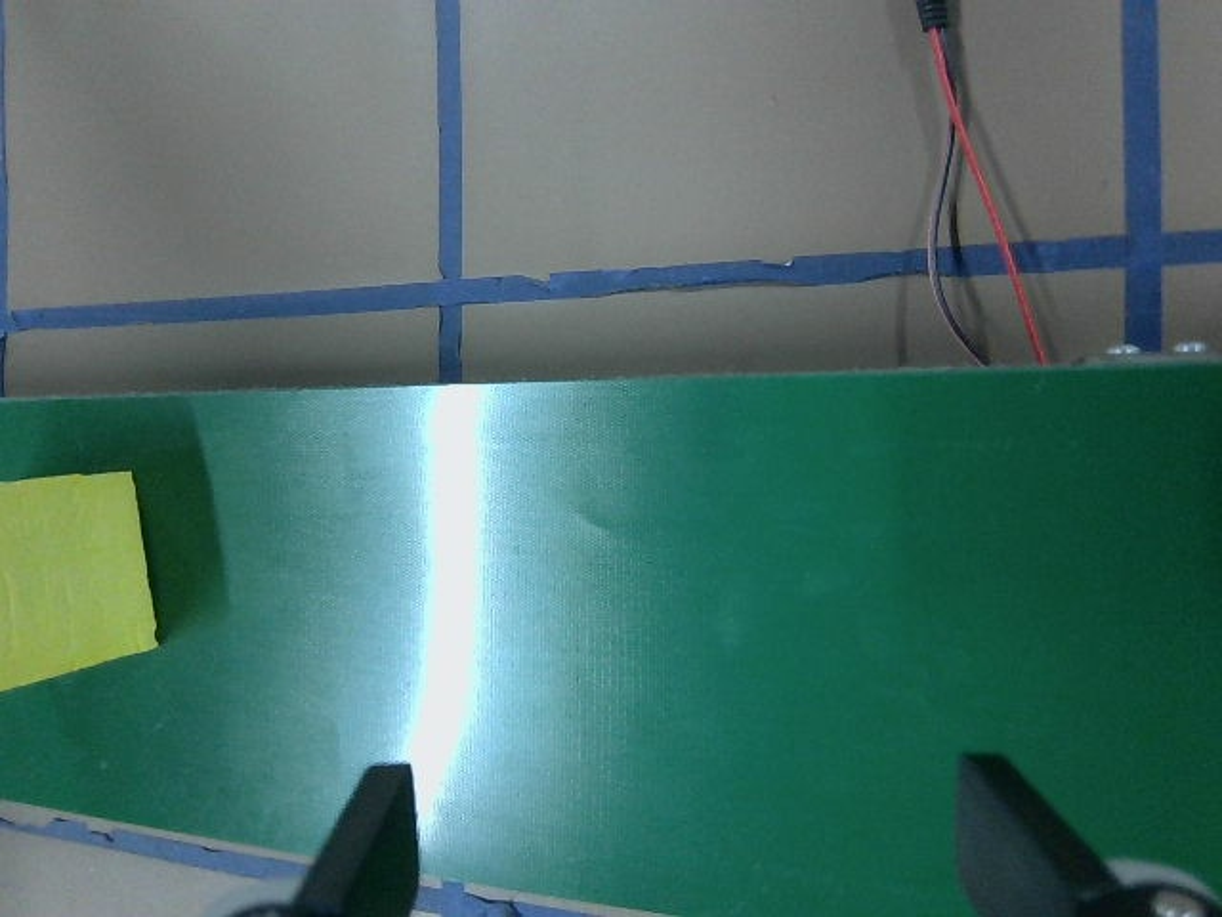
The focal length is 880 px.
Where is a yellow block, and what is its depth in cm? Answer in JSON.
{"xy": [67, 575], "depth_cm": 28.6}
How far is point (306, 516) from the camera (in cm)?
28.6
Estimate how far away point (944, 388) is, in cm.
22.5
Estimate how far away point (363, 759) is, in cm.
27.9
